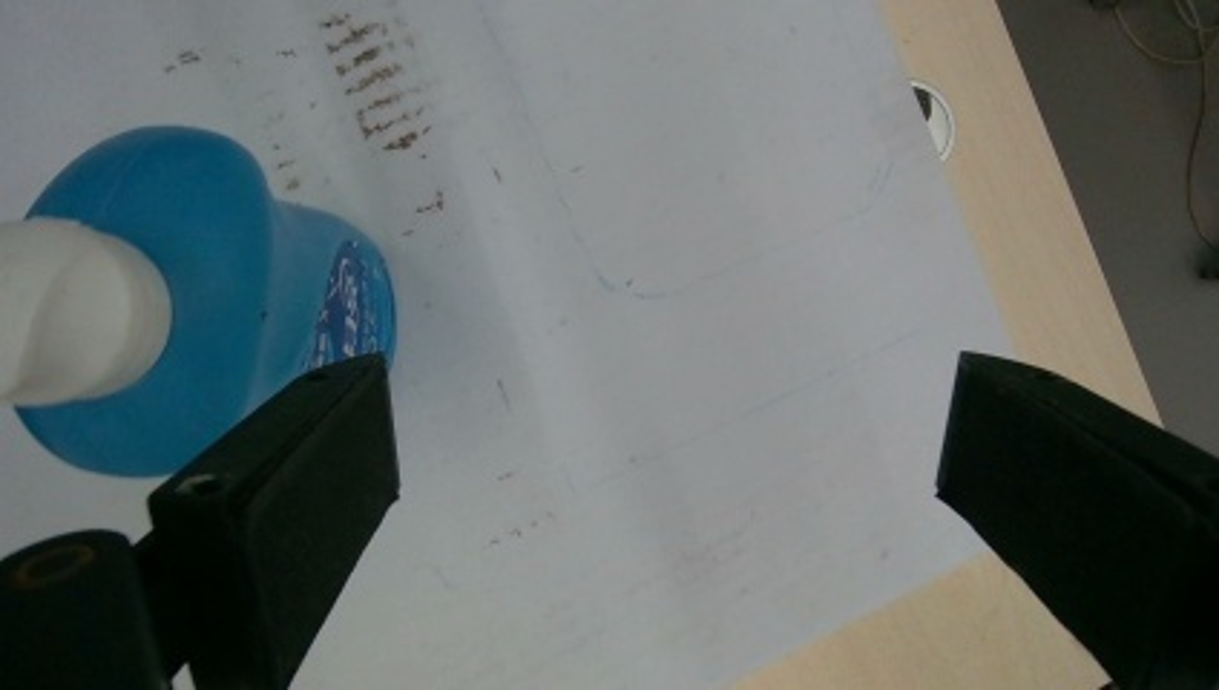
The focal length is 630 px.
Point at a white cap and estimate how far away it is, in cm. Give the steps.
Location: (87, 314)
Edge pixels: (86, 228), (86, 398)
Size in pixels = 398 − 228 = 170 px
Actual size ≈ 3.0 cm
Depth = focal length × actual size ÷ size in pixels = 630 × 3.0 ÷ 170 = 11.1 cm
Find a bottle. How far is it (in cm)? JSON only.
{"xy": [191, 288], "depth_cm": 13.2}
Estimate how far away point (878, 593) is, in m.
0.325
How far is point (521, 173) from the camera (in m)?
0.310
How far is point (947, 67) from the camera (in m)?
0.368
